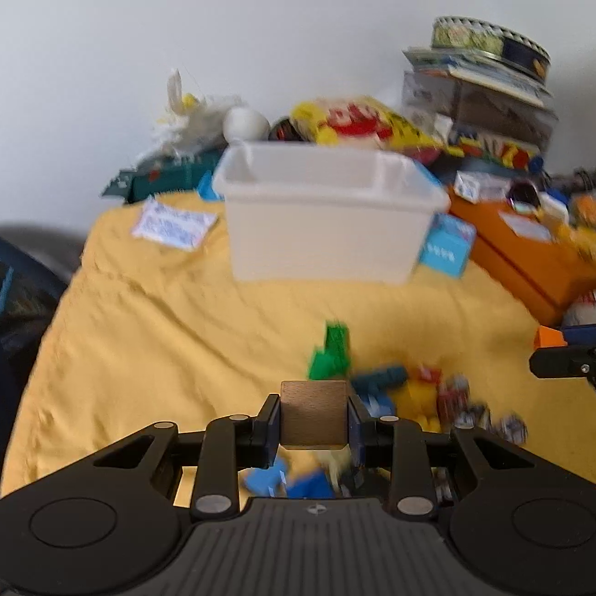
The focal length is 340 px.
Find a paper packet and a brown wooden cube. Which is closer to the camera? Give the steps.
Paper packet: at (172, 225), depth ≈ 47.9 cm
Brown wooden cube: at (312, 415), depth ≈ 14.0 cm
Depths: 14.0 < 47.9
Closer: brown wooden cube
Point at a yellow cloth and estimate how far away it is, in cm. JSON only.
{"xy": [153, 330], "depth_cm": 33.3}
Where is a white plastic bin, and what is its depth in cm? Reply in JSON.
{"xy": [323, 220], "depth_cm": 37.3}
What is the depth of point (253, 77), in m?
0.61
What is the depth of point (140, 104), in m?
0.58
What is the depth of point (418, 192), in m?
0.43
